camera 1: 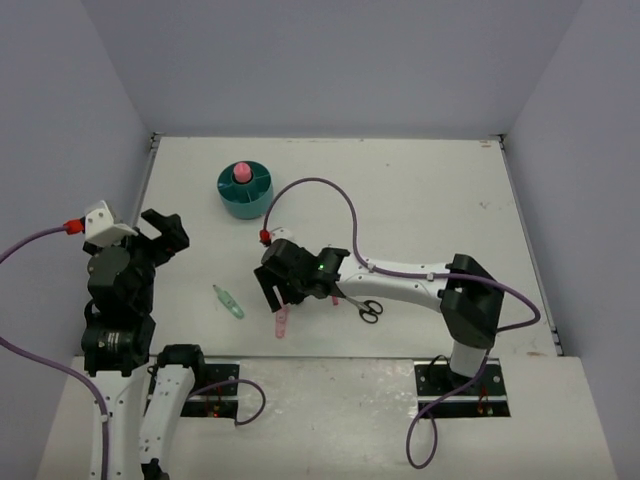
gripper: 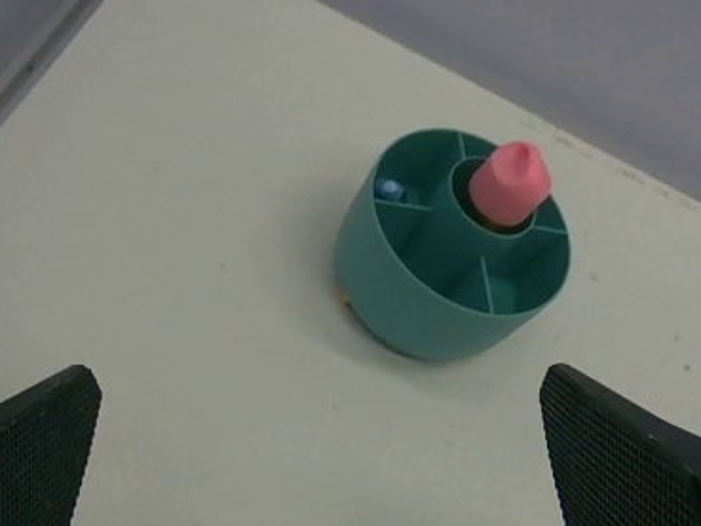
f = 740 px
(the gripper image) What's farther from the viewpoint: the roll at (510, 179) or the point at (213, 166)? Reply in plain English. The point at (213, 166) is the more distant one.
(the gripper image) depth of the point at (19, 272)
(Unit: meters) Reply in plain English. I'd estimate 0.464 m.
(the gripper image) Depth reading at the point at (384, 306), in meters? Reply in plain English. Around 0.486 m.
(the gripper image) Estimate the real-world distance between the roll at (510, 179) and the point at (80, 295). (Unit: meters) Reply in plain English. The distance is about 0.276 m.
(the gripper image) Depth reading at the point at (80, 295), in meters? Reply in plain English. Around 0.470 m.
